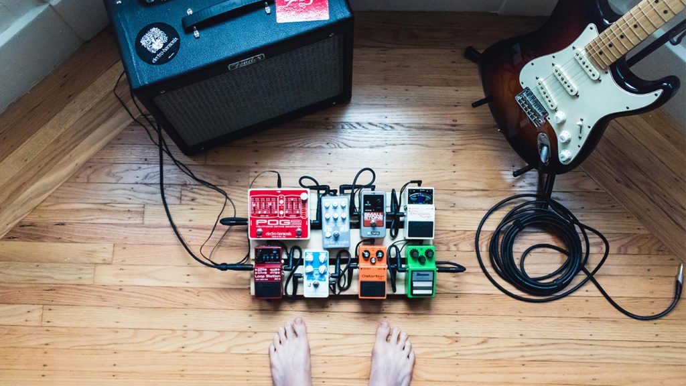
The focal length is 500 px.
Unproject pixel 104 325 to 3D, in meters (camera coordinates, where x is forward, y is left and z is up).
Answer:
(1.53, 0.73, -0.40)

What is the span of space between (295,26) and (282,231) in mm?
564

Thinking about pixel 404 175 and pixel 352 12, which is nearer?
pixel 352 12

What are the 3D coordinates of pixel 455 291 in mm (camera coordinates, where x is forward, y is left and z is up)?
(1561, -349, -305)

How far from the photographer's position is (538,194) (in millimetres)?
1614

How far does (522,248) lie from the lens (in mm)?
1589

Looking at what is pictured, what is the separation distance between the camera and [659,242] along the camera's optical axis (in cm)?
159

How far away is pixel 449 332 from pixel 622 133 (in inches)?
34.2

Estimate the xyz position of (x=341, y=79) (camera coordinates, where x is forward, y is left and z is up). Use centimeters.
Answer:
(157, 1, 35)

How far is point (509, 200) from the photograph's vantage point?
1.61 meters

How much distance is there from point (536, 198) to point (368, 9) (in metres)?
0.88

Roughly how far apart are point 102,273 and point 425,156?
1089 millimetres

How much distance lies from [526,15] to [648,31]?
2.21 feet

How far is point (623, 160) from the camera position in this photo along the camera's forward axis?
5.37 ft

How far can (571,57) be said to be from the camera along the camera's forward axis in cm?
136

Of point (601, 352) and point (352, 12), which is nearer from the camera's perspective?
point (352, 12)

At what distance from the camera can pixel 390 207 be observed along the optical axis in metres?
1.54

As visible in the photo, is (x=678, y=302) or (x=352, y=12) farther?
(x=678, y=302)

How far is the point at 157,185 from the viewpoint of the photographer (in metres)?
1.62

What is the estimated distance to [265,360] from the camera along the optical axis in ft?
4.97

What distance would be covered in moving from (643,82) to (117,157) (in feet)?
5.04
